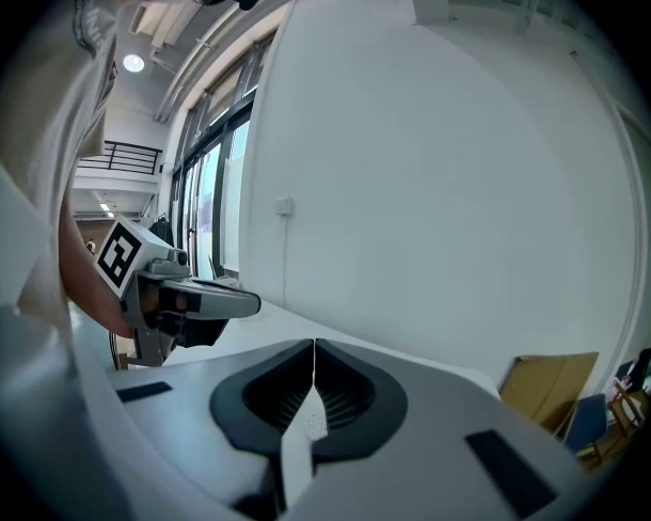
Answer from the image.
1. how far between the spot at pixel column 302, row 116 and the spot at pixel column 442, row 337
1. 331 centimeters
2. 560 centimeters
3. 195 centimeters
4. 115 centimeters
4.
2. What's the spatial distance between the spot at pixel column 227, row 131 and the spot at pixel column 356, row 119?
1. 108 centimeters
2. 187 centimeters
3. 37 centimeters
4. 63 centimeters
2.
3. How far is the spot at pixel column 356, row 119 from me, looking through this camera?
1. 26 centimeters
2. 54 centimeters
2.
